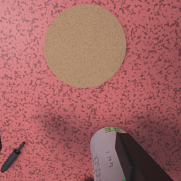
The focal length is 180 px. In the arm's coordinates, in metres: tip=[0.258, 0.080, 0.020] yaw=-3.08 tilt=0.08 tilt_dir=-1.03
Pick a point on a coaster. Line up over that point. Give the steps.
Coaster: pixel (84, 46)
Where the gripper would land: (63, 108)
Error right in the picture: about 0.026 m
Error up in the picture: about 0.078 m
Picture right, in the arm's axes = (cos(yaw), sin(yaw)) = (cos(-3.08), sin(-3.08)) = (-0.998, -0.062)
Picture up, in the arm's axes = (-sin(yaw), cos(yaw)) = (0.062, -0.998)
Move = error right * picture right + error up * picture up = 0.026 * (-0.998, -0.062) + 0.078 * (0.062, -0.998) = (-0.021, -0.079) m
Goal = tip + move = (0.258, 0.080) + (-0.021, -0.079) = (0.237, 0.001) m
Length of the move = sqrt((-0.021)^2 + (-0.079)^2) = 0.082 m
Already lined up (within 0.02 m)? 0.082 >= 0.02, so no
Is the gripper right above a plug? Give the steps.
Plug: pixel (11, 158)
Where the gripper would land: (63, 108)
Error right in the picture: about -0.070 m
Error up in the picture: about -0.071 m
Picture right, in the arm's axes = (cos(yaw), sin(yaw)) = (cos(-3.08), sin(-3.08)) = (-0.998, -0.062)
Picture up, in the arm's axes = (-sin(yaw), cos(yaw)) = (0.062, -0.998)
Move = error right * picture right + error up * picture up = -0.070 * (-0.998, -0.062) + (-0.071) * (0.062, -0.998) = (0.065, 0.075) m
Goal = tip + move = (0.258, 0.080) + (0.065, 0.075) = (0.323, 0.155) m
Length of the move = sqrt(0.065^2 + 0.075^2) = 0.099 m
Lined up (within 0.02 m)? 0.099 >= 0.02, so no
